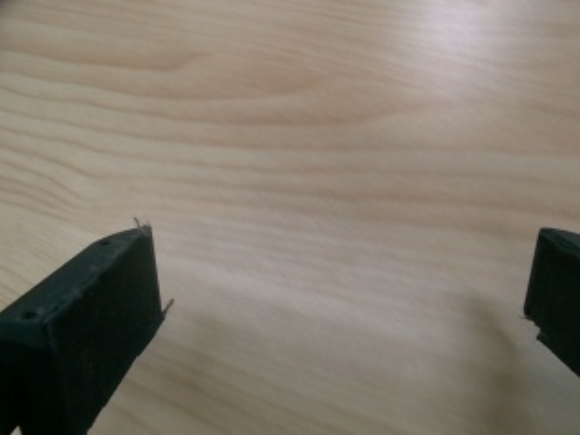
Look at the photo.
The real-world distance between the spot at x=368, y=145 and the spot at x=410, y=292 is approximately two inches.
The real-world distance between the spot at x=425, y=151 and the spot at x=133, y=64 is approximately five inches.
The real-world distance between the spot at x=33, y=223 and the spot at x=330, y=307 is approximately four inches.
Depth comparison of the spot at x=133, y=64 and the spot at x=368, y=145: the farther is the spot at x=133, y=64.
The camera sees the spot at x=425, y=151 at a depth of five inches.
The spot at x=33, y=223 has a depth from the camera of five inches.
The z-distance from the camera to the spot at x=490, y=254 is four inches.
